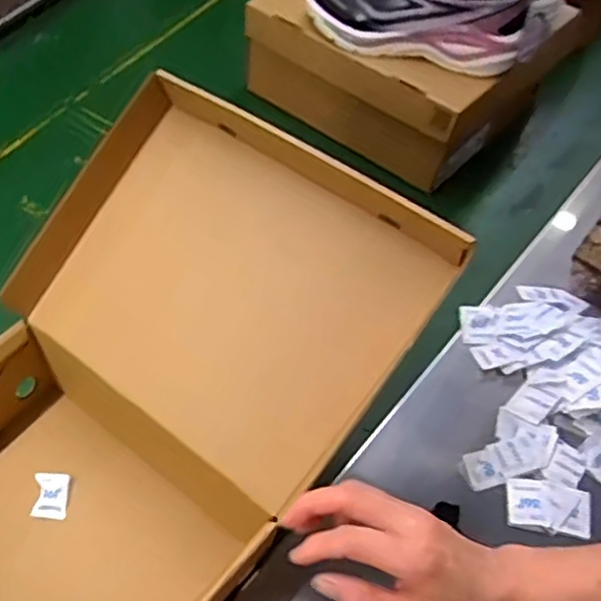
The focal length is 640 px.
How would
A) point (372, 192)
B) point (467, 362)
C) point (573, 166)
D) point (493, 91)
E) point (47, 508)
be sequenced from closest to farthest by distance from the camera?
1. point (372, 192)
2. point (47, 508)
3. point (467, 362)
4. point (493, 91)
5. point (573, 166)

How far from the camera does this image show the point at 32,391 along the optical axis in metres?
0.623

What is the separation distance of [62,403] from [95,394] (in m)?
0.037

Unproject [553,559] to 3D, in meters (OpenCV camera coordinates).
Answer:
(0.146, 0.155, 0.388)

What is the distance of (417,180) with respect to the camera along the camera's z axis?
874 mm

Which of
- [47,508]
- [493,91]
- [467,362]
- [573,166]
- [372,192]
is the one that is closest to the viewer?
[372,192]

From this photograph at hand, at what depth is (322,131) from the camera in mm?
931

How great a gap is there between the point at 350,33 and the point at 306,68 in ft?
0.237

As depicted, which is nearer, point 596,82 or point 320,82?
point 320,82

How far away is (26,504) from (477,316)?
0.503 meters

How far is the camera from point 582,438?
0.653 m

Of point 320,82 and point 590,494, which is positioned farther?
point 320,82

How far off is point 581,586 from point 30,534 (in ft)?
1.489

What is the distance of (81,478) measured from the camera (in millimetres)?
589

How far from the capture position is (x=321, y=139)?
94.7 centimetres

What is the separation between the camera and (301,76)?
89.6 centimetres

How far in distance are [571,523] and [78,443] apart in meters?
0.464

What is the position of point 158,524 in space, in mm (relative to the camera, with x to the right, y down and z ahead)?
(-136, 217, 580)

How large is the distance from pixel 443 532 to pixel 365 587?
2.18 inches

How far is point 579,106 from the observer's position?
100.3 cm

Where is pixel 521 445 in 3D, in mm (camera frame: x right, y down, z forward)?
(203, 142, 636)

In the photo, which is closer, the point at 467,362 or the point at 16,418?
the point at 16,418

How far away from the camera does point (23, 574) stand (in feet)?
1.728
